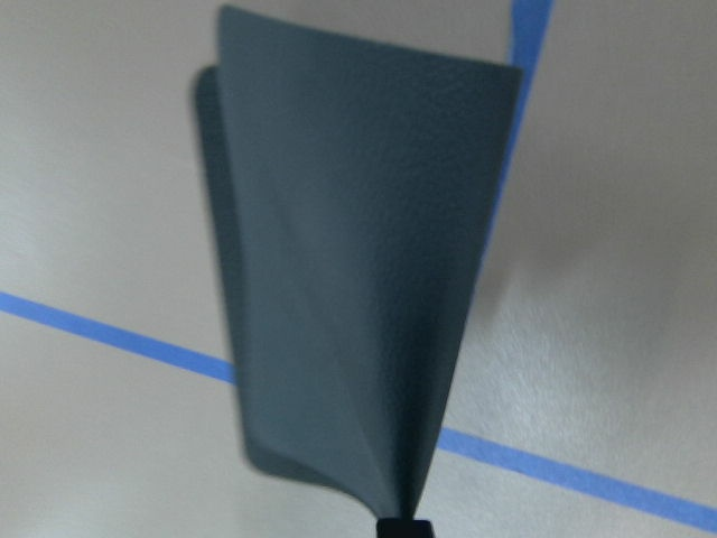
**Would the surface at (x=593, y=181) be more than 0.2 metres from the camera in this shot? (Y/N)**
N

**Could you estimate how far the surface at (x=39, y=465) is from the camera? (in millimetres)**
The depth is 266 millimetres.

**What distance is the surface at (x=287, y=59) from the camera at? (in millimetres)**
It's roughly 143 millimetres from the lens.

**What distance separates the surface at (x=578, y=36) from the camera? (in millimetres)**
It's about 128 millimetres away.

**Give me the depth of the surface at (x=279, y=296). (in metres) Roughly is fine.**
Close to 0.17 metres.

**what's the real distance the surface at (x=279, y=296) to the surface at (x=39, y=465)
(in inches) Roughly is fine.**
That's roughly 7 inches.

